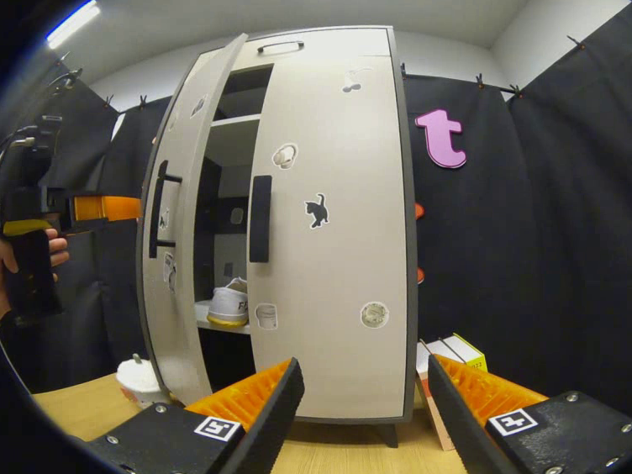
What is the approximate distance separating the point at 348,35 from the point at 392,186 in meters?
0.469

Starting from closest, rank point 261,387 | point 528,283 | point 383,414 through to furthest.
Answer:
1. point 261,387
2. point 383,414
3. point 528,283

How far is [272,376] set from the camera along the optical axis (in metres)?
0.130

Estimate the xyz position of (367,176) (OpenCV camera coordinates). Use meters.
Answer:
(0.079, -0.109, 0.406)

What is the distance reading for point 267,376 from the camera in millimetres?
127

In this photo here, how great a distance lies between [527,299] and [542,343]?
0.210m

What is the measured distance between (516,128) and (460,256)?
704 mm

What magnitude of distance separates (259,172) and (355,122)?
0.191 meters

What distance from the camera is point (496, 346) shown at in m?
0.697

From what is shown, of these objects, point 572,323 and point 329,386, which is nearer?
point 329,386

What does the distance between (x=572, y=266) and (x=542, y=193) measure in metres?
0.329

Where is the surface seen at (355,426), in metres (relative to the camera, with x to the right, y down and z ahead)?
(0.069, 0.503, 0.473)

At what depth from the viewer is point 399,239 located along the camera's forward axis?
389 mm

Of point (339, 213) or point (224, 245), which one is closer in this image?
point (339, 213)

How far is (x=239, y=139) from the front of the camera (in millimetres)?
583

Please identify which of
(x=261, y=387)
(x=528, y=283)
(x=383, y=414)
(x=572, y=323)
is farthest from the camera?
(x=528, y=283)

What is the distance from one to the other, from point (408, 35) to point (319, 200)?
2065mm

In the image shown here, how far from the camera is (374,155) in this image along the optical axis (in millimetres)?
408

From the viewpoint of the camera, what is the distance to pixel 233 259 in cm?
73.8

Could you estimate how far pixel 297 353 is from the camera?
400mm

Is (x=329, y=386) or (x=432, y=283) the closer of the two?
(x=329, y=386)

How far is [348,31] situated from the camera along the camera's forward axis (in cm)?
47.1

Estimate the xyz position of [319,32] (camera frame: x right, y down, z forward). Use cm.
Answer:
(-2.0, -57.8, 48.4)
